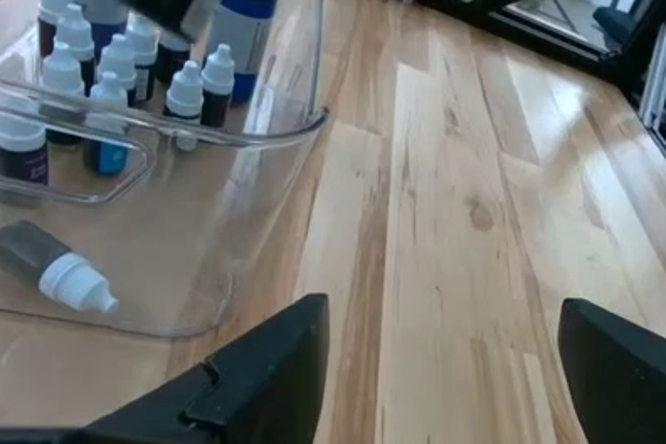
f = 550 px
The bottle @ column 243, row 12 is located 26.4cm from the end effector's fingertips.
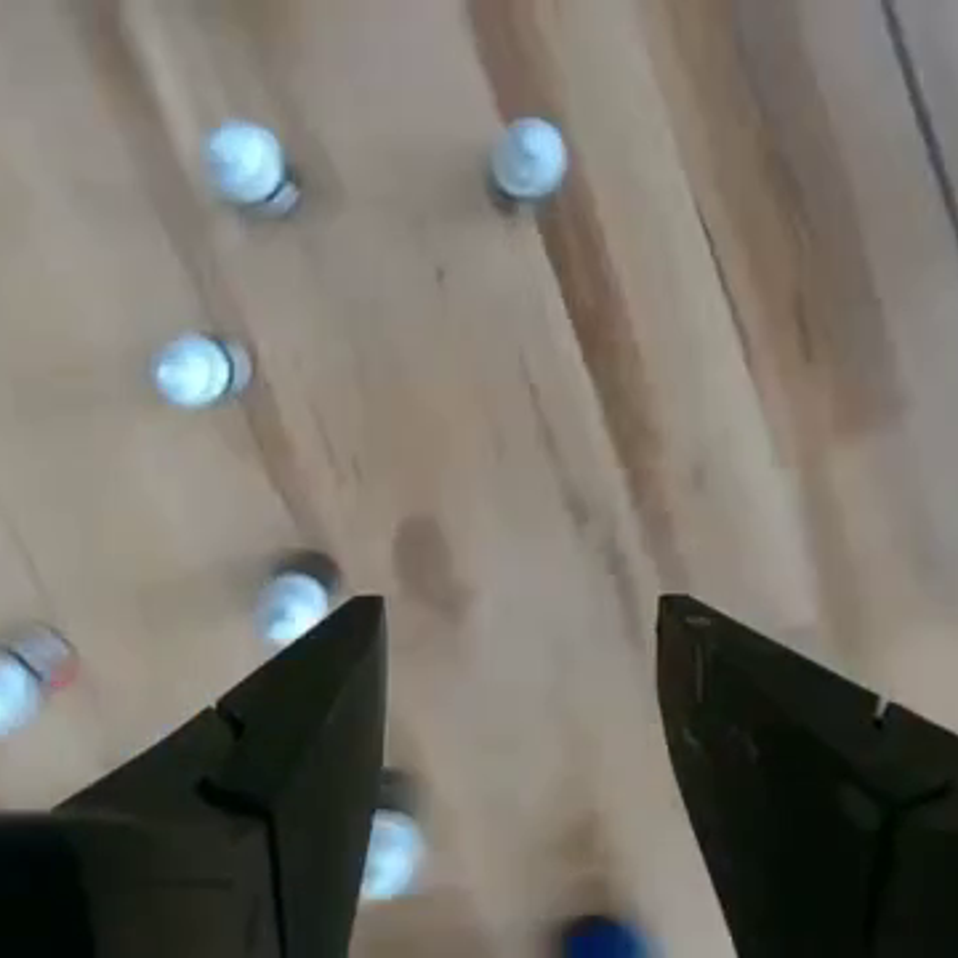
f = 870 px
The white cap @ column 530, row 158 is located 13.2cm from the end effector's fingertips.
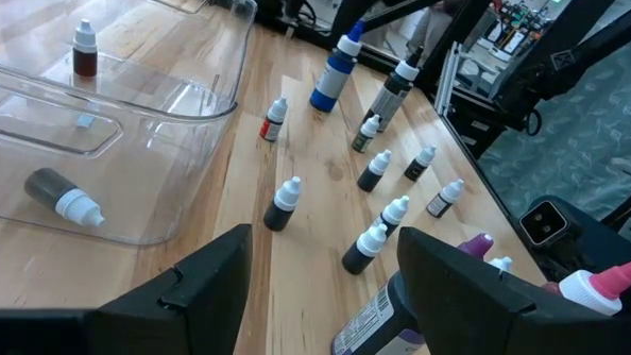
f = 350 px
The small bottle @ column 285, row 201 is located 14.6cm from the end effector's fingertips.
